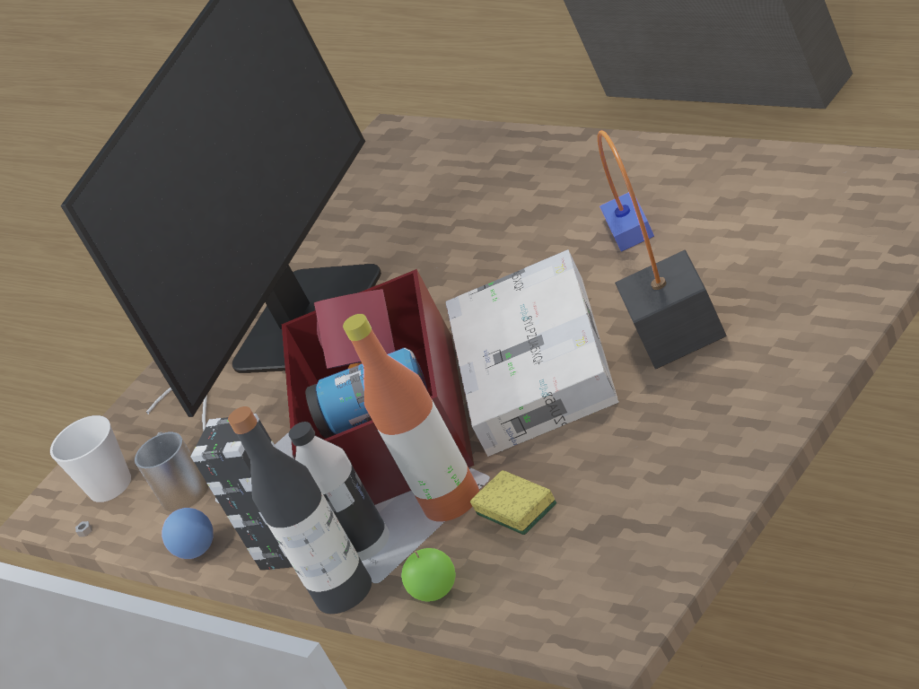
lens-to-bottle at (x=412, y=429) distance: 10.9 ft
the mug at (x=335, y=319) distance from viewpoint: 11.5 ft
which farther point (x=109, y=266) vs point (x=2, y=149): point (x=2, y=149)
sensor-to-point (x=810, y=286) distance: 11.4 ft
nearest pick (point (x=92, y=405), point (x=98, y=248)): point (x=98, y=248)
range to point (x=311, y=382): 12.1 ft
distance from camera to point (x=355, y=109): 18.6 ft
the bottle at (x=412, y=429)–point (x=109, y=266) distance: 1.6 ft
